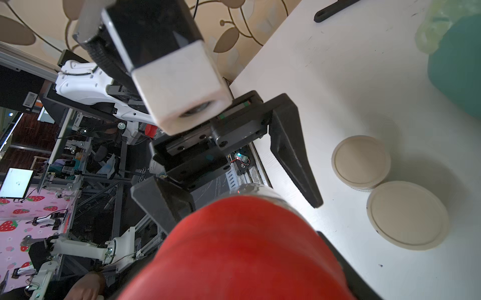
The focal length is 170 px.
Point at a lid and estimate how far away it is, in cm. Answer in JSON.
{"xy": [406, 213], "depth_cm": 21.7}
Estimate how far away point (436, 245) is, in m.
0.194
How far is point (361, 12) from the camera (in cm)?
39.1
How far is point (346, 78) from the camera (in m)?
0.377
